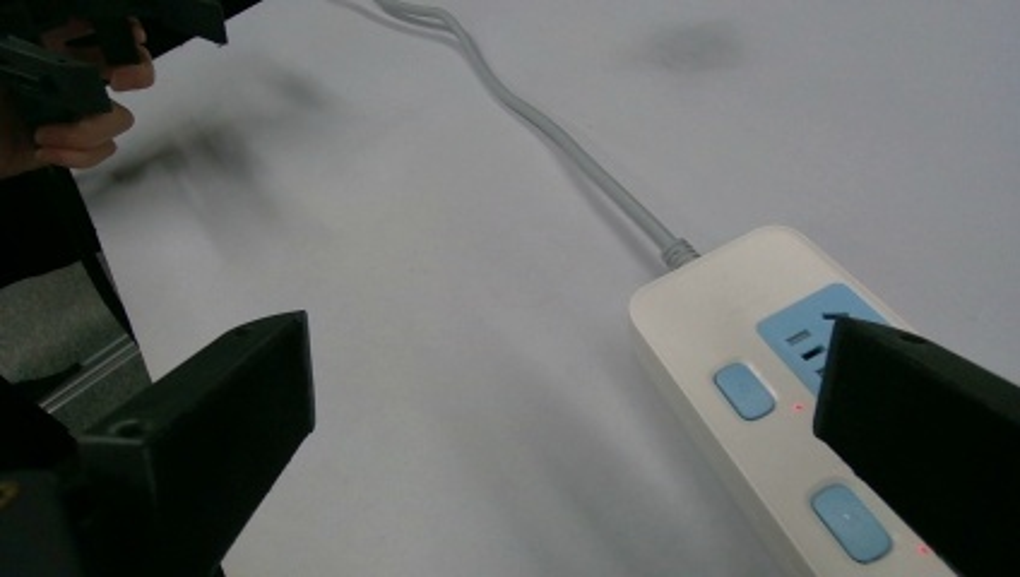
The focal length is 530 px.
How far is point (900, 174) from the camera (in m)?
0.223
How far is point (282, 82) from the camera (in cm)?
41.0
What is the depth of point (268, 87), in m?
0.412
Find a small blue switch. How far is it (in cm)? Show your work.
Pixel: (744, 390)
Edge pixels: (727, 368), (762, 414)
Size in pixels = √((762 - 727)² + (414 - 368)²) = 58 px
Real size ≈ 1.7 cm
Depth = focal length · real size / size in pixels = 530 · 1.7 / 58 = 15.5 cm
